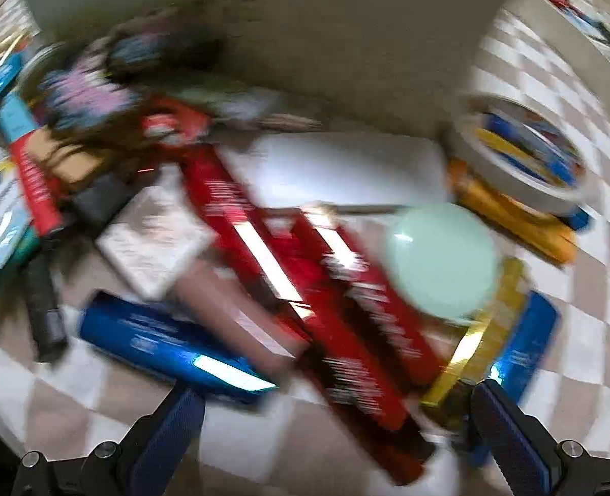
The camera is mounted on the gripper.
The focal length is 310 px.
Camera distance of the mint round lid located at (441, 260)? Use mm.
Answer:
112
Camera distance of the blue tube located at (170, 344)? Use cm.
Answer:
9.7
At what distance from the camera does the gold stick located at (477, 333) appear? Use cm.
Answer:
10.1
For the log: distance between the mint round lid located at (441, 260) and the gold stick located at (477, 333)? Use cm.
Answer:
3.2
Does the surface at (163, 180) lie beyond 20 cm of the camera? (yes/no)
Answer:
No.
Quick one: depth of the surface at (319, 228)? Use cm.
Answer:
11.5
